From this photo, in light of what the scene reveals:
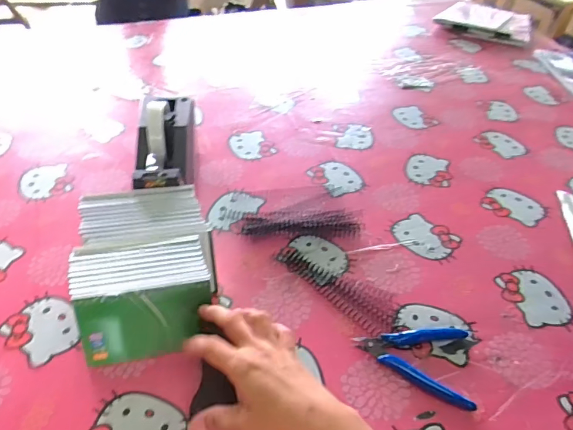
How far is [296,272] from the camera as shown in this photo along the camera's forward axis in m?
0.521

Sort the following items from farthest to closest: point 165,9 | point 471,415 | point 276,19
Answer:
point 165,9 > point 276,19 > point 471,415

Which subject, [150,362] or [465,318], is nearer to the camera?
[150,362]

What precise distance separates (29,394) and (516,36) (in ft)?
4.025

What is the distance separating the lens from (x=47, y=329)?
443 millimetres

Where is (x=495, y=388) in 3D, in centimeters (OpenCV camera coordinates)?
(20.8, 17.4, 43.8)

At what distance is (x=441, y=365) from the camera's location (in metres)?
0.451

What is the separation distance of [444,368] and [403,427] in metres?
0.082

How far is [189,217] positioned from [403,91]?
593mm

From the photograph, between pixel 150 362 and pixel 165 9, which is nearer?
pixel 150 362

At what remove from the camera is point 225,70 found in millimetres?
890

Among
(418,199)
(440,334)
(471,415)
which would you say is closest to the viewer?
(471,415)

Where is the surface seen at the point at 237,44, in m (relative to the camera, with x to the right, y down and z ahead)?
(-0.115, -0.396, 0.985)

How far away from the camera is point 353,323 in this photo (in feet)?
1.548

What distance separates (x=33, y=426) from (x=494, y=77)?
39.91 inches

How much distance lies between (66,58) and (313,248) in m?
0.835

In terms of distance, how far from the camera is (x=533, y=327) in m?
0.498

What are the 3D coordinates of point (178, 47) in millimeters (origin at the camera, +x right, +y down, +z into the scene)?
(-245, -378, 949)

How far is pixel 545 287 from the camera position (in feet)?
1.756

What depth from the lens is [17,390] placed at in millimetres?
398

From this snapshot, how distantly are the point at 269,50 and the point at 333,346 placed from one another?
75.5 centimetres

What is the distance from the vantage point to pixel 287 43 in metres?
1.035

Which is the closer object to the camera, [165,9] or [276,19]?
[276,19]
